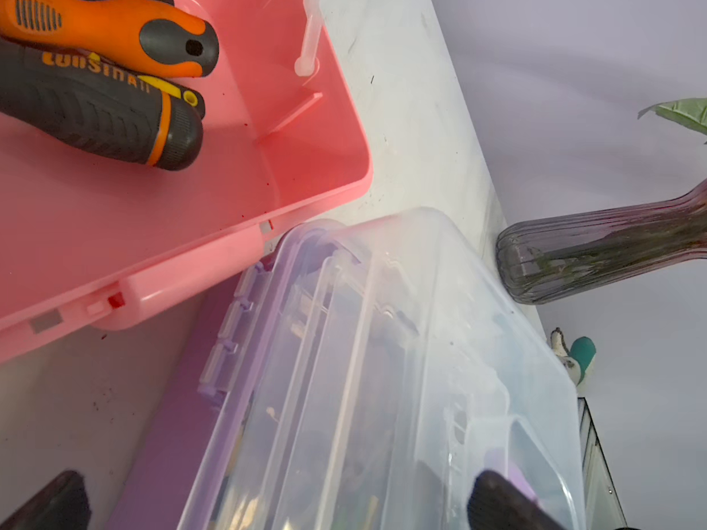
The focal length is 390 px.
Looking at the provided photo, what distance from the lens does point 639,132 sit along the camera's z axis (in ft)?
1.901

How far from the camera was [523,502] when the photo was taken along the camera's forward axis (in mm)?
87

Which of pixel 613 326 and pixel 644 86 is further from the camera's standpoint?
pixel 613 326

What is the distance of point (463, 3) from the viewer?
618mm

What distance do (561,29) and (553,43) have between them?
16 millimetres

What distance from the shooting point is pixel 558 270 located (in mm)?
527

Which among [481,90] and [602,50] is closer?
[602,50]

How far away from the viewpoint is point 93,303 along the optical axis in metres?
0.092

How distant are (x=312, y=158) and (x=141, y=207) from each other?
0.102 meters

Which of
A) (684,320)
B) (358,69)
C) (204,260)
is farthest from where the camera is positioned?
(684,320)

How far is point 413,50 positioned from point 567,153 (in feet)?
0.945

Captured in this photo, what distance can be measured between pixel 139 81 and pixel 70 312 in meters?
0.106

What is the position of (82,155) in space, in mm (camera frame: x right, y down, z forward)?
(-123, -47, 157)

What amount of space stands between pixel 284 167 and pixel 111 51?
0.357 feet

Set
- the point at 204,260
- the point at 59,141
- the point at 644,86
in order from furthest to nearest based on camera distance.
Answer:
the point at 644,86 > the point at 59,141 > the point at 204,260

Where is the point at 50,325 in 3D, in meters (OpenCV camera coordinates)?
(-0.076, 0.014, 0.084)

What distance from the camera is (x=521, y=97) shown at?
62.6 cm

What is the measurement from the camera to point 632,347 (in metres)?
0.664

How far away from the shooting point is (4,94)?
12.1cm

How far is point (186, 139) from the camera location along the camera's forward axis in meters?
0.166

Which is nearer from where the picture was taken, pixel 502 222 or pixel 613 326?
pixel 502 222

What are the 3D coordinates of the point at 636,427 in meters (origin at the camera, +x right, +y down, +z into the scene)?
(0.443, 0.246, 0.702)

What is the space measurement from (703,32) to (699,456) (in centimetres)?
55.3
